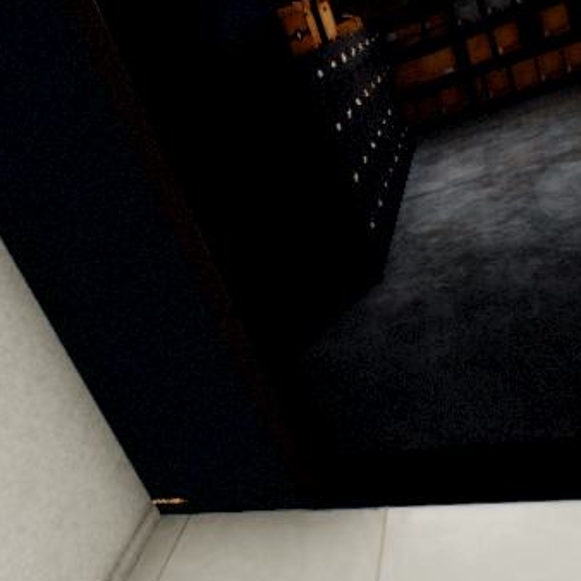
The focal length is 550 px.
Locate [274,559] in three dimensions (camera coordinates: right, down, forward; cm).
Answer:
(-6, 83, 176)

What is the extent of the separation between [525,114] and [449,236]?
109 inches

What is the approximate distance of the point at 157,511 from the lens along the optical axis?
2116mm

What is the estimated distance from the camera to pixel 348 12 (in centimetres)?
605

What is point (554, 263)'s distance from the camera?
9.00 ft

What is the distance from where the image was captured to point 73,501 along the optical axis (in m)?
1.77

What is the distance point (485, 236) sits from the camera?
130 inches

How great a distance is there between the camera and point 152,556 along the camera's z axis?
76.9 inches

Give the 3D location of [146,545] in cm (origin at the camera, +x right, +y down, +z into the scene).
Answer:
(-53, 92, 201)

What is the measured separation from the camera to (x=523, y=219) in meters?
3.33

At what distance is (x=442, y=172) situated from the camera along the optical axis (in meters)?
4.77

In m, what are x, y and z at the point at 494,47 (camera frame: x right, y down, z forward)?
(2.16, -2.62, 5.90)

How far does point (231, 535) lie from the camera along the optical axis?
191 centimetres

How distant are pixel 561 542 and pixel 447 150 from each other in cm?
444
